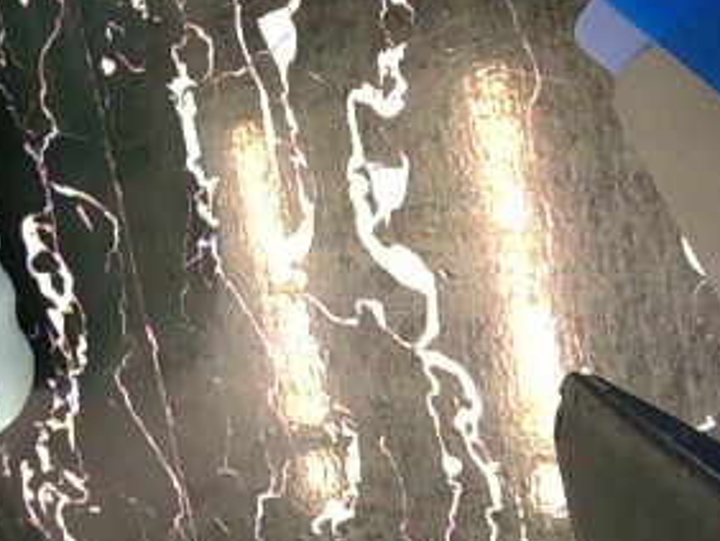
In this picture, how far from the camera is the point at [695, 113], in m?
0.270 m.
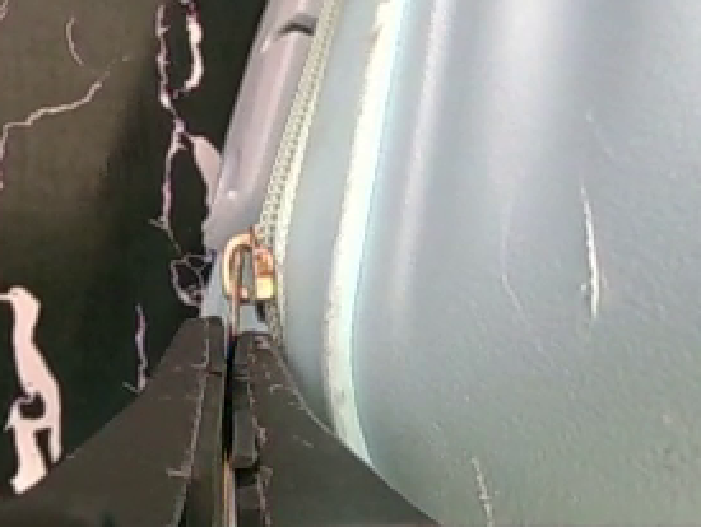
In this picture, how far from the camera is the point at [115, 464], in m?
0.091 m.
